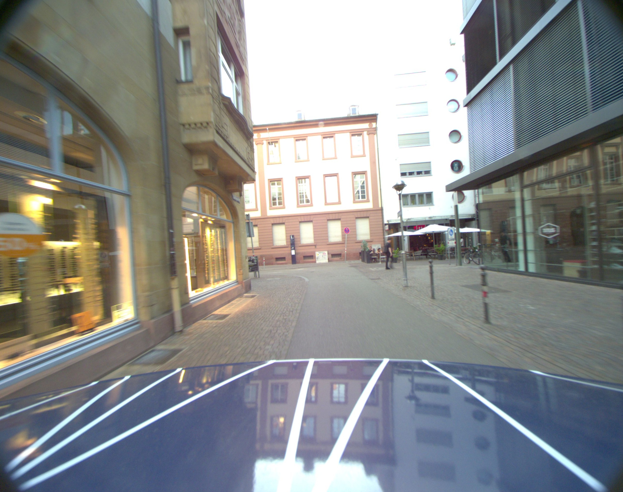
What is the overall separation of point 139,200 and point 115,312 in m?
1.85

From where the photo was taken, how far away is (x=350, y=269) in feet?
49.3

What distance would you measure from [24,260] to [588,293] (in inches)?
425

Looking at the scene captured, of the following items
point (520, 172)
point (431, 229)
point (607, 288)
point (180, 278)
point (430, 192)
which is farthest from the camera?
point (430, 192)

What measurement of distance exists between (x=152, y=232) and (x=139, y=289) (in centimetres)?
99

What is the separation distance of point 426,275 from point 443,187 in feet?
46.5

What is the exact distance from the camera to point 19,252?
2317 millimetres

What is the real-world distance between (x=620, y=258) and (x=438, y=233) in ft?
53.2

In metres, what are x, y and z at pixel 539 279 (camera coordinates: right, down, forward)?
(7.45, 1.09, 7.13)

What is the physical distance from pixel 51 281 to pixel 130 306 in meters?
6.77

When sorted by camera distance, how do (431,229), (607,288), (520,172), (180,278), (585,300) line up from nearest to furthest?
(180,278) → (585,300) → (607,288) → (520,172) → (431,229)

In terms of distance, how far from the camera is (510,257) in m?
8.79

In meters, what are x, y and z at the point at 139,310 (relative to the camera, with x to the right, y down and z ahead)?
(-2.73, 1.03, 3.50)

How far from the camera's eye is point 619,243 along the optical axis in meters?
5.28

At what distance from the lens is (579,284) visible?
603 cm

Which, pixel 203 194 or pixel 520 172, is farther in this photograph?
pixel 520 172

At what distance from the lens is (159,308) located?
3869 millimetres

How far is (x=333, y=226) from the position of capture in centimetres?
2148

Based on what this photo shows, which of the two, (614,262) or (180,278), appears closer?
(180,278)

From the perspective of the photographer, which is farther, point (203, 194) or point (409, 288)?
point (409, 288)

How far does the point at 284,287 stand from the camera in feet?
30.9

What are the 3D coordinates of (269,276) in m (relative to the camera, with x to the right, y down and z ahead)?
(-2.63, 1.94, 13.85)

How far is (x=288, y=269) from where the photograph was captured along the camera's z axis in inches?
744
